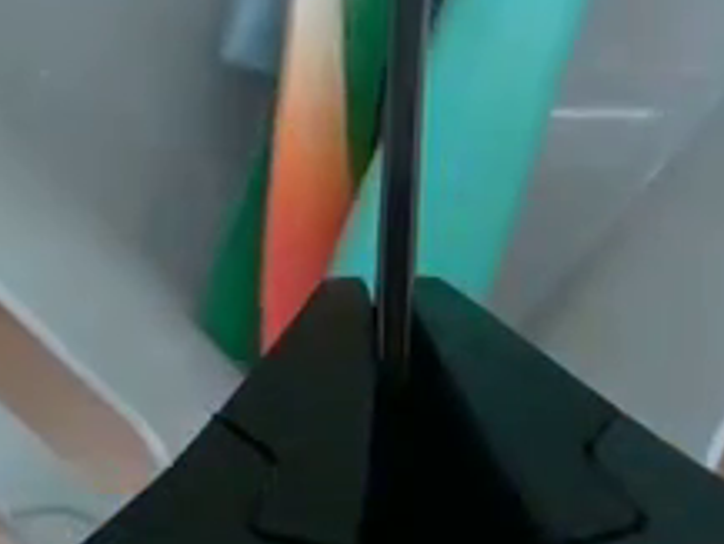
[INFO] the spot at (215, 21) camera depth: 0.15 m
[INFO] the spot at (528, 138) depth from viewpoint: 0.13 m
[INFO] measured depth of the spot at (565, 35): 0.13 m
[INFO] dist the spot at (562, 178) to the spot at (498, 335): 0.08 m
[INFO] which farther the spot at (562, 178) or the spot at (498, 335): The spot at (562, 178)
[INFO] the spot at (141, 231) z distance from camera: 0.16 m
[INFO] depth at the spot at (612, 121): 0.16 m
